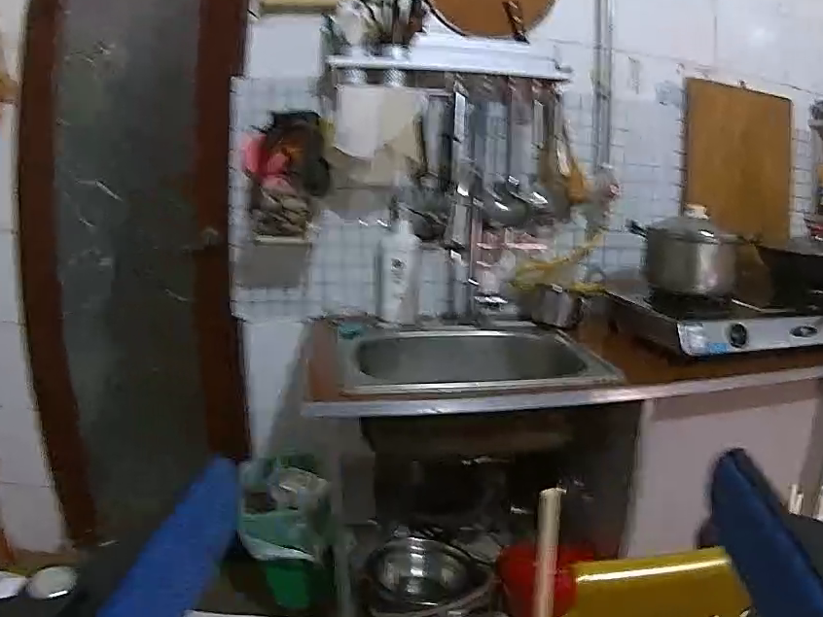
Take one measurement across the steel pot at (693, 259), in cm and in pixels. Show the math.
True span ≈ 18.8 cm
Edges: (680, 216), (704, 297)
Span in pixels = sqrt((704 - 680)^2 + (297 - 216)^2) = 84 px
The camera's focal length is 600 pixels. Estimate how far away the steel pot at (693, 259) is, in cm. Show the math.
Depth = focal length * true span / span in pixels = 600 * 18.8 / 84 = 134.3 cm
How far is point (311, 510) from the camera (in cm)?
115.4
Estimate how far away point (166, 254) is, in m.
1.372
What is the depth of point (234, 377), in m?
1.454
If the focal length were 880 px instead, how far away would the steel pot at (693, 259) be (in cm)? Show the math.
Depth = focal length * true span / span in pixels = 880 * 18.8 / 84 = 197.0 cm
